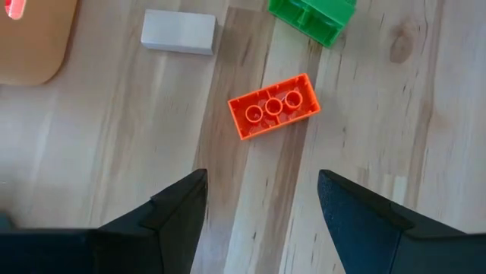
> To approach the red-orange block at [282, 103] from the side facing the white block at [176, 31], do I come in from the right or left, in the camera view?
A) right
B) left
B) left
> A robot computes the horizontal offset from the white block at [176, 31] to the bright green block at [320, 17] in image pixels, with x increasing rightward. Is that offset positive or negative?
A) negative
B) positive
B) positive
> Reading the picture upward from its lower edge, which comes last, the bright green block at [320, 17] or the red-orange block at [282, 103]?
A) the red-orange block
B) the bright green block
B) the bright green block
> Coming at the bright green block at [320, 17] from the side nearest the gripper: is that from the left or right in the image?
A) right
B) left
B) left
